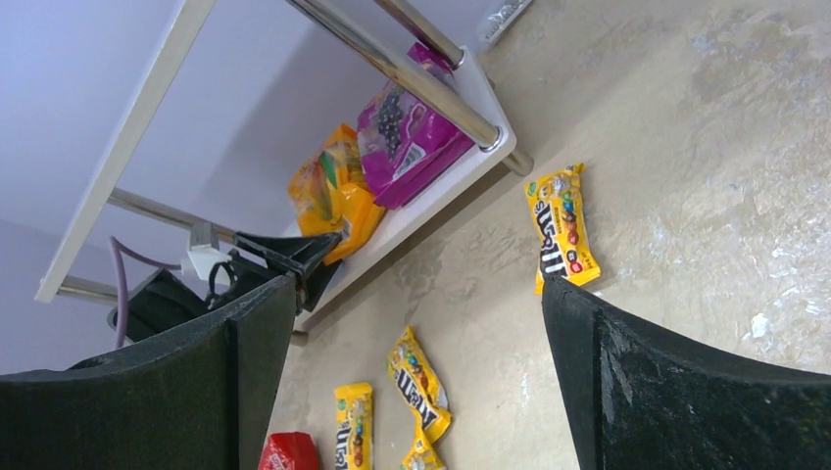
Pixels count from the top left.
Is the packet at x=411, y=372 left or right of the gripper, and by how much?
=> Left: 0.012 metres.
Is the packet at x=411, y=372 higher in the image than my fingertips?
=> No.
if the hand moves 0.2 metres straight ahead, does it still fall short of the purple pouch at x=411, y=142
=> Yes.
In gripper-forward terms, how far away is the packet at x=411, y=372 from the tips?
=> 0.098 metres.
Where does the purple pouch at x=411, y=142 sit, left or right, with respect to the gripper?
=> Left.
